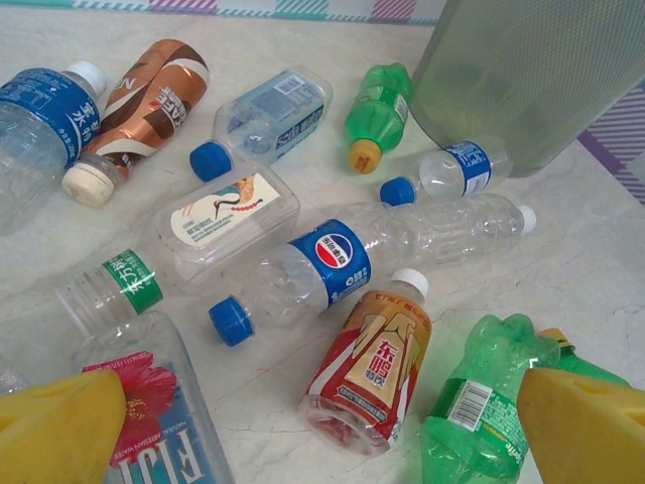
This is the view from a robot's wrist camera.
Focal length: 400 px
Depth-wise, which is further back, the red-labelled bottle @ (367, 368) or the spot at (510, 352)?
Answer:
The spot at (510, 352) is the more distant one.
Depth-wise, which is further back, the spot at (341, 356) or the spot at (587, 195)?
Answer:
The spot at (587, 195) is the more distant one.
Depth-wise, which is further back, the green bottle @ (479, 408) or the spot at (232, 30)?
Answer:
The spot at (232, 30) is the more distant one.
